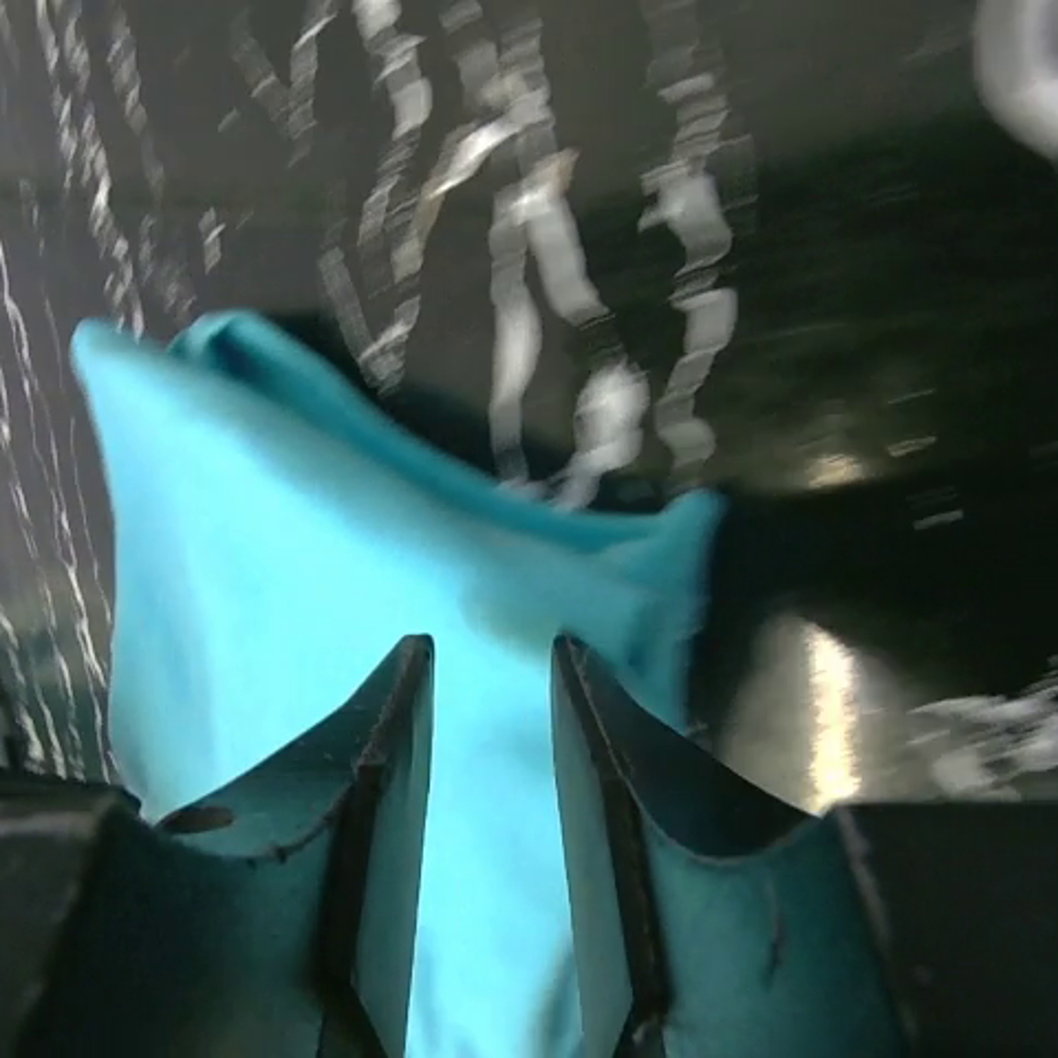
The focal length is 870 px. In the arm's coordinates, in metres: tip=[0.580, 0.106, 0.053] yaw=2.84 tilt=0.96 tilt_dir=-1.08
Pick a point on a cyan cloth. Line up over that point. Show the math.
Cyan cloth: pixel (294, 534)
Spot straight below the gripper: (581, 616)
Error right in the picture: about -0.089 m
Error up in the picture: about 0.003 m
Picture right, in the arm's axes = (cos(yaw), sin(yaw)) = (cos(2.84), sin(2.84)) = (-0.955, 0.297)
Picture up, in the arm's axes = (-sin(yaw), cos(yaw)) = (-0.297, -0.955)
Move = error right * picture right + error up * picture up = -0.089 * (-0.955, 0.297) + 0.003 * (-0.297, -0.955) = (0.084, -0.029) m
Goal = tip + move = (0.580, 0.106) + (0.084, -0.029) = (0.664, 0.077) m
Distance to move = sqrt(0.084^2 + (-0.029)^2) = 0.089 m
Already lined up (within 0.02 m)? 0.089 >= 0.02, so no
